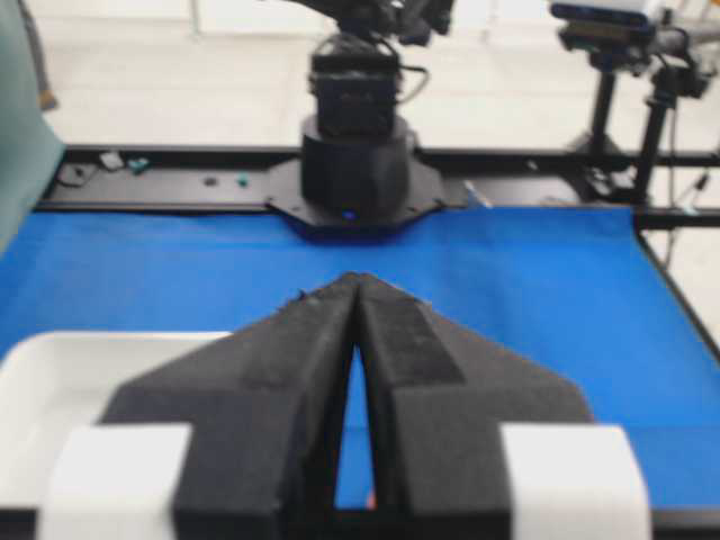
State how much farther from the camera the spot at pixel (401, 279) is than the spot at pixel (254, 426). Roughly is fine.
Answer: My estimate is 62cm.
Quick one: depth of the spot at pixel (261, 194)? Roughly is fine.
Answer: Close to 84cm.
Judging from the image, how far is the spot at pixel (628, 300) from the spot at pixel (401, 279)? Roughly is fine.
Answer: Best guess: 22cm.
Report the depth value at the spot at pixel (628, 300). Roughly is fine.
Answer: It's roughly 68cm from the lens.
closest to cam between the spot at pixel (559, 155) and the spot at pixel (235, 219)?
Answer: The spot at pixel (235, 219) is closer.
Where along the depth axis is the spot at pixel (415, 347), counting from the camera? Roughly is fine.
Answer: Close to 11cm.
